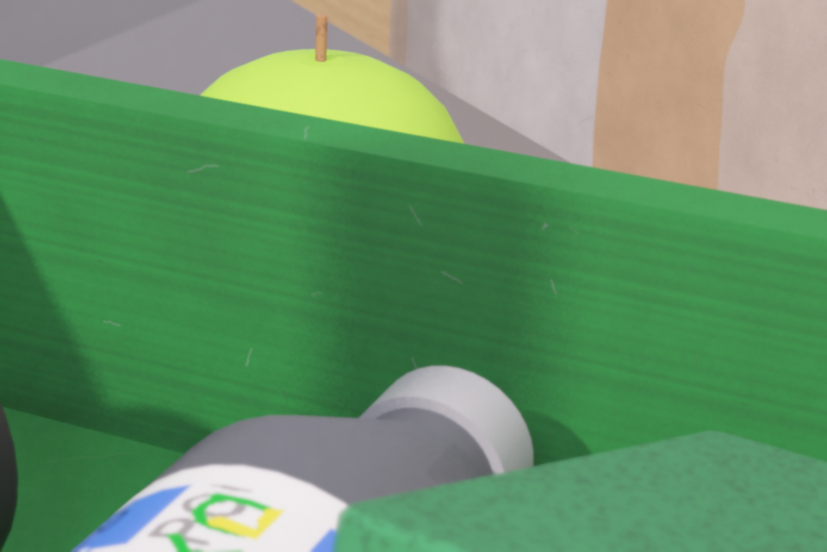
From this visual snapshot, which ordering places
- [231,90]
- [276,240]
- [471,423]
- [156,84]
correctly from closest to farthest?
[471,423]
[276,240]
[231,90]
[156,84]

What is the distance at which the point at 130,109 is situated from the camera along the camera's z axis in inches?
14.28

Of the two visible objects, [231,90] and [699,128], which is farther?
[699,128]

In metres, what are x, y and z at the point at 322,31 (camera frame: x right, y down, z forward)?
(-0.020, -0.054, 0.420)

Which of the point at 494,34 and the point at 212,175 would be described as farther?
the point at 494,34

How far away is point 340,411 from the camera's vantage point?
1.208ft

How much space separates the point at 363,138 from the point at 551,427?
2.51 inches

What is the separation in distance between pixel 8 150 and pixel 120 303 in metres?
0.04

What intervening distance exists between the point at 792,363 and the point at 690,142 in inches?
18.67

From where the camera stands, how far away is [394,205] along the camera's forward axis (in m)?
0.35

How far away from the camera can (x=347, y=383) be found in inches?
14.38

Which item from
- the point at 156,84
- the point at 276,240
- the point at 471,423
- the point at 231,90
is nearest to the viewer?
the point at 471,423

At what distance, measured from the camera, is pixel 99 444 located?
0.39 meters

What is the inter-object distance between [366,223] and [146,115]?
48 millimetres

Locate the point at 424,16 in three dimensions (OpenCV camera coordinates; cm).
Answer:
(0.6, -13.2, 97.3)

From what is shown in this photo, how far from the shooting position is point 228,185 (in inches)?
14.17

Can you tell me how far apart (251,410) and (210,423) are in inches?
0.42

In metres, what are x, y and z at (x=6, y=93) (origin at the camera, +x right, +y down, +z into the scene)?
(-0.080, -0.036, 0.373)

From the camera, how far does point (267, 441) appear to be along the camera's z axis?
0.27m

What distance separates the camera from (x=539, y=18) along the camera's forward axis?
0.88 metres

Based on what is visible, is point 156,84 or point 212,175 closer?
point 212,175

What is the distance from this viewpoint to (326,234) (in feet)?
1.17
